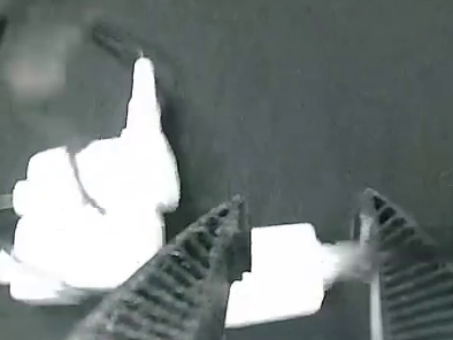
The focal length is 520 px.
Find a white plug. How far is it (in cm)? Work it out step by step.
Pixel: (76, 247)
Endpoints: (7, 285), (165, 139)
Span in pixels = sqrt((165 - 7)**2 + (285 - 139)**2) = 215 px
Physical span ~ 7.3 cm
Distance from the camera = focal length * physical span / span in pixels = 520 * 7.3 / 215 = 17.7 cm
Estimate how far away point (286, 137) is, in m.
0.222
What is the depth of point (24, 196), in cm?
18.5
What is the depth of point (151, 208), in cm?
18.3
